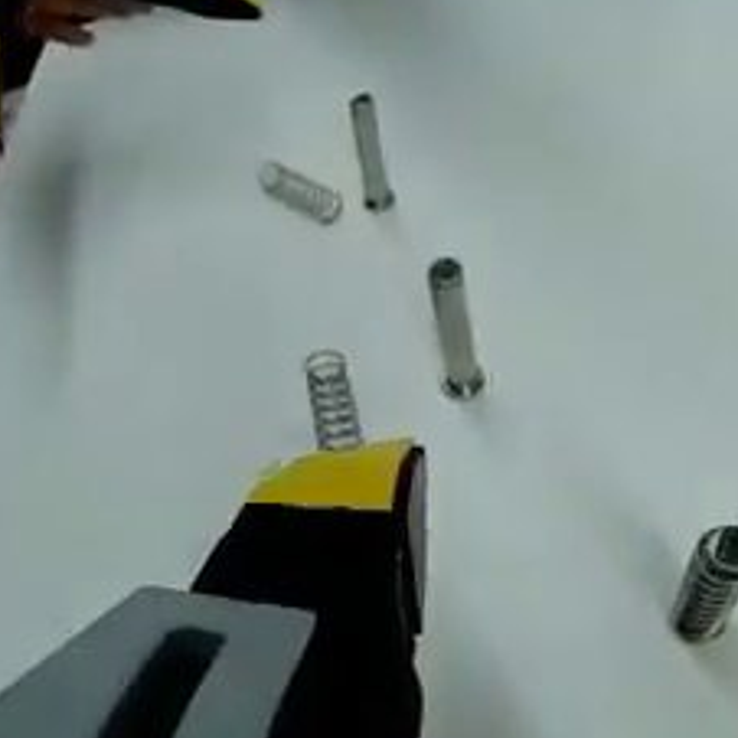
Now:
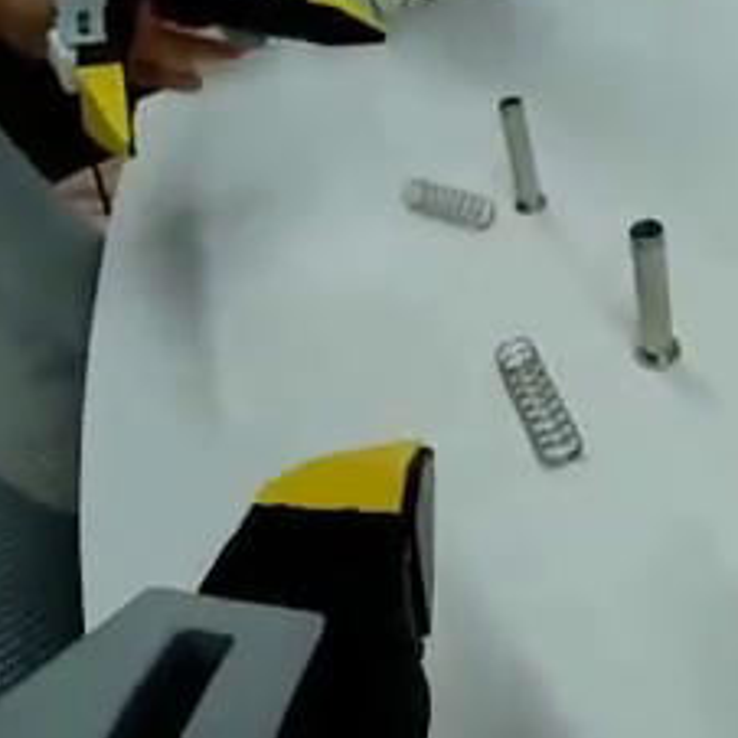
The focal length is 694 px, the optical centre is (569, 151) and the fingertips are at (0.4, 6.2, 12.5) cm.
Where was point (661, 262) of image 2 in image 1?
[460, 302]
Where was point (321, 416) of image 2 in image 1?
[159, 398]
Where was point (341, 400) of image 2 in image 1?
[177, 383]
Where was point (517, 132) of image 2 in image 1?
[367, 130]
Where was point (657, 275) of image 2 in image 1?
[457, 315]
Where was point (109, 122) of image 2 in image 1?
out of view
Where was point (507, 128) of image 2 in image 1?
[357, 126]
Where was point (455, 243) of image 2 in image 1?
[301, 233]
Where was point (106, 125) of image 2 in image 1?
out of view
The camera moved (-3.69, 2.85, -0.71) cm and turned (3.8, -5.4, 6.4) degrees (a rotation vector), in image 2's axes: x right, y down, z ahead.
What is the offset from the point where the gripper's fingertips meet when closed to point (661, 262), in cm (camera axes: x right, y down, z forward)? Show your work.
In image 1: (460, 302)
Lens distortion: small
With the camera's turn undone = (460, 302) rotated by (-3.8, 5.4, -6.4) degrees = (545, 357)
Disparity in x = 545 - 661 = -116 px
Pixels from centre = 545 - 569 = -24 px
Depth = (focal length * move right - pixels from centre * move ahead) / disparity = (694 * (-3.69) - (-24) * (-0.71)) / (-116) = (-2560.86 - 17.04) / (-116) = -2577.9 / (-116) = 22.2 cm
Right of the camera = (x - centre x) * depth / focal length = (661 - 569) * 22.2 / 694 = 2.9 cm
Down from the camera = (y - centre y) * depth / focal length = (262 - 151) * 22.2 / 694 = 3.6 cm
From the fingertips = (right, down, depth) - fingertips = (2.9, 3.6, 22.2) - (0.4, 6.2, 12.5) = (2.5, -2.6, 9.7) cm
Between the fingers? no
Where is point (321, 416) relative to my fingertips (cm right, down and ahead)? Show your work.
In image 1: (159, 398)
Lens distortion: too large to triangulate
Depth by eye ≈ 23.6 cm
Right of the camera ≈ -9.4 cm
Down from the camera ≈ 10.0 cm
From the fingertips = (right, down, depth) - fingertips = (-9.4, 10.0, 23.6) - (0.4, 6.2, 12.5) = (-9.8, 3.8, 11.1) cm
Between the fingers? no
